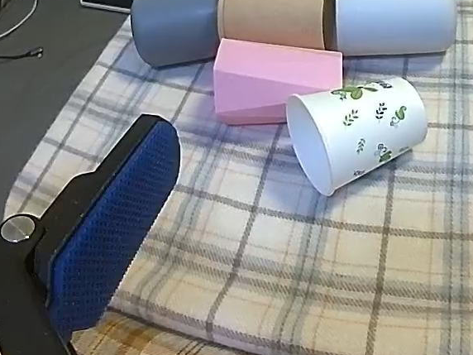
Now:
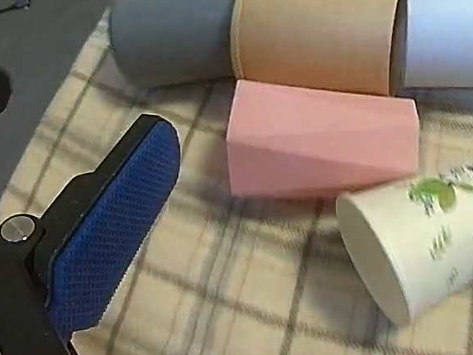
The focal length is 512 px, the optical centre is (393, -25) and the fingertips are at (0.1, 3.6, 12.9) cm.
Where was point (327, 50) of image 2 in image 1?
[279, 18]
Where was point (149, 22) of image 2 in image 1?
[160, 14]
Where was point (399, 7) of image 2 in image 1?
out of view
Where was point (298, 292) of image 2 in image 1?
[261, 187]
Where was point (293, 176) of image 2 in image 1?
[257, 98]
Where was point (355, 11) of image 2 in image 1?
out of view
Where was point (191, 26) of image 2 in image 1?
[189, 18]
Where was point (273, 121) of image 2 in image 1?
[243, 61]
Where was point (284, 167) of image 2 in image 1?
[250, 91]
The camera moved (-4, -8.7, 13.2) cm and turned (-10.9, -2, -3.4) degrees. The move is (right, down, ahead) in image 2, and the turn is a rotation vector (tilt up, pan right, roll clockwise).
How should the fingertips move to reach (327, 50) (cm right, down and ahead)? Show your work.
Same point in image 1: (279, 18)
Lens distortion: small
With the camera's turn undone = (279, 18) rotated by (10.9, 2, 3.4) degrees = (298, -86)
Shift in y = -86 - 50 = -136 px
Pixels from centre = -86 - (-25) = -61 px
Depth = (focal length * move down - pixels from centre * move ahead) / shift = (512 * (-8.7) - (-61) * 13.2) / (-136) = (-4454.4 - (-805.2)) / (-136) = -3649.2 / (-136) = 26.8 cm
Right of the camera = (x - centre x) * depth / focal length = (327 - 393) * 26.8 / 512 = -3.5 cm
Down from the camera = (y - centre y) * depth / focal length = (50 - (-25)) * 26.8 / 512 = 3.9 cm
From the fingertips = (right, down, depth) - fingertips = (-3.5, 3.9, 26.8) - (0.1, 3.6, 12.9) = (-3.6, 0.3, 13.9) cm
Between the fingers? no
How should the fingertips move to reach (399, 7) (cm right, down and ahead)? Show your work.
Same point in image 1: out of view, so can't triangulate
Estimated depth: about 29.3 cm
Right of the camera = (x - centre x) * depth / focal length = (399 - 393) * 29.3 / 512 = 0.3 cm
Down from the camera = (y - centre y) * depth / focal length = (7 - (-25)) * 29.3 / 512 = 1.8 cm
From the fingertips = (right, down, depth) - fingertips = (0.3, 1.8, 29.3) - (0.1, 3.6, 12.9) = (0.2, -1.8, 16.4) cm
Between the fingers? no
